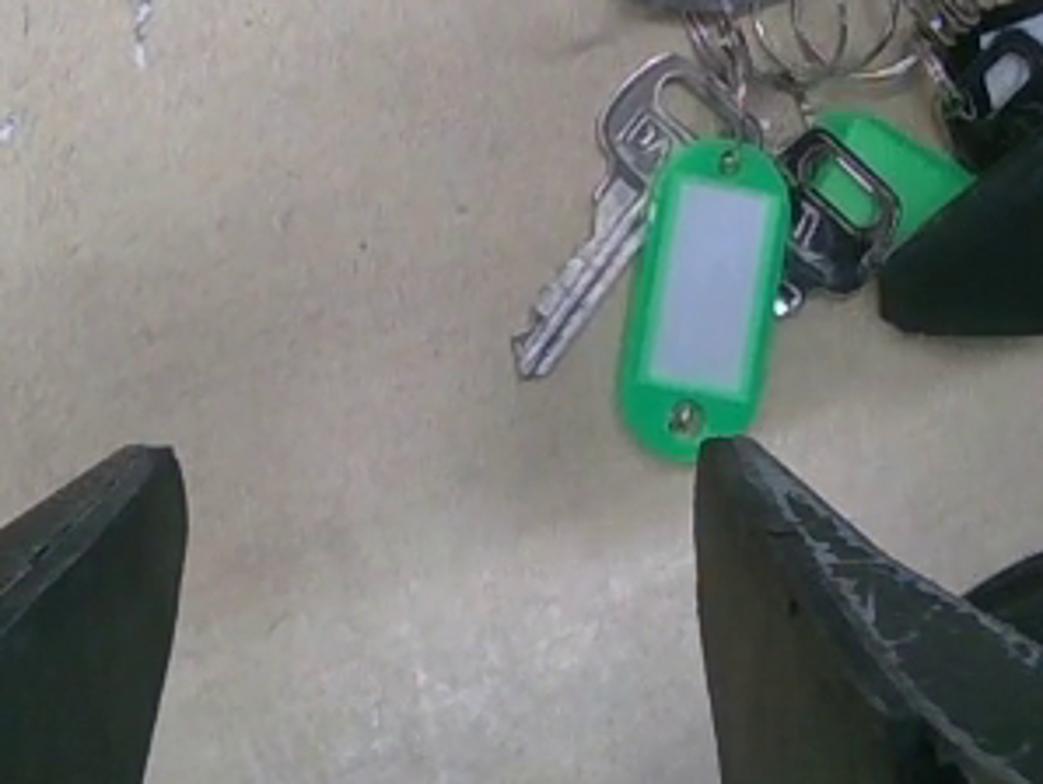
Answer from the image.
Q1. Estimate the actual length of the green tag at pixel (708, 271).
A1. 4.8 cm.

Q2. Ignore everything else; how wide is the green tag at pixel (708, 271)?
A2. 2.1 cm.

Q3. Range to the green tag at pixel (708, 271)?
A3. 22.5 cm.

